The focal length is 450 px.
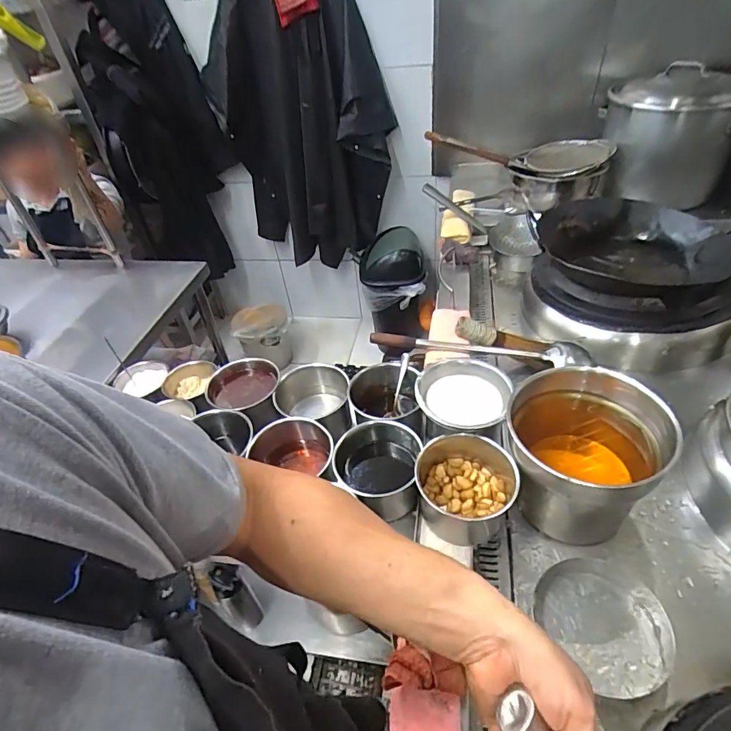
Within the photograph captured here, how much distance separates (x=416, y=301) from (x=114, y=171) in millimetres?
1233

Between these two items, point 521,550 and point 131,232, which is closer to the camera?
point 521,550

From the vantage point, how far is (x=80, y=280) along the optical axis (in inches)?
52.91

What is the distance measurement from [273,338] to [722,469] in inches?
64.62

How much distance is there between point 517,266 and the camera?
1.429 meters

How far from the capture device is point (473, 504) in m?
0.752

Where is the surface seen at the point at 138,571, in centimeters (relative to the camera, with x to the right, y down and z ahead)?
(-11.1, 10.1, 22.0)

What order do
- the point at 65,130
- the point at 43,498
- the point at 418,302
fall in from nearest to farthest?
1. the point at 43,498
2. the point at 65,130
3. the point at 418,302

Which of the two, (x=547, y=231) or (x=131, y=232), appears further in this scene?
(x=131, y=232)

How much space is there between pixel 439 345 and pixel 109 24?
4.836 ft

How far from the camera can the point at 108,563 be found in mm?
205

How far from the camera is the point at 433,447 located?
30.74 inches

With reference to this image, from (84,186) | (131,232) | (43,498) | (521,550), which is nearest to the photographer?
(43,498)

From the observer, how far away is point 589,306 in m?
1.092

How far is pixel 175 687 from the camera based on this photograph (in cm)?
20.0

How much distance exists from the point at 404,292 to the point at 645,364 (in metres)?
1.051

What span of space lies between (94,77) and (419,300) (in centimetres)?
137.0

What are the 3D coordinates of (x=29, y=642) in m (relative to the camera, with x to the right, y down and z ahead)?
(-0.119, 0.098, 0.158)

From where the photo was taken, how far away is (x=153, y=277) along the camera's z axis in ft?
4.451

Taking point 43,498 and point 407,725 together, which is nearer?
point 43,498

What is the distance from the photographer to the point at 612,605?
682 mm

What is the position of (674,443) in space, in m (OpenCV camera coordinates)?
(0.435, 0.110, 0.631)

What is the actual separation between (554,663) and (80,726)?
0.298m
